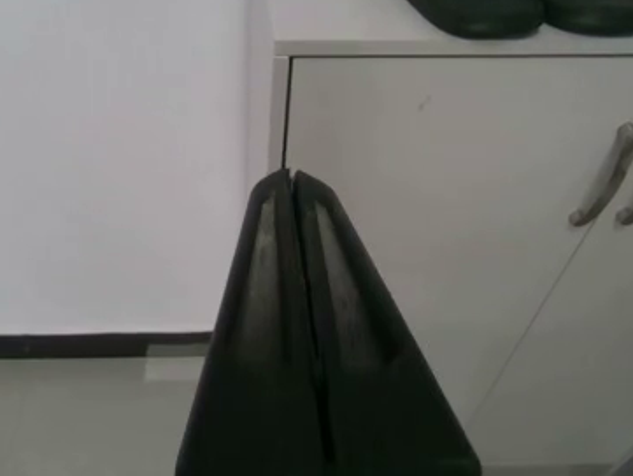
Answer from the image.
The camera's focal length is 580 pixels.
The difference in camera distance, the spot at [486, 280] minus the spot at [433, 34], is 17.9 cm.
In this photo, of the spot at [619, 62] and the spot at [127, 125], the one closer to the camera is the spot at [619, 62].
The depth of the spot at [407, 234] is 45.8 cm.
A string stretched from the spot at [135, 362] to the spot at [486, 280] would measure 71.7 cm.
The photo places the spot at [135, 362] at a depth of 102.2 cm.
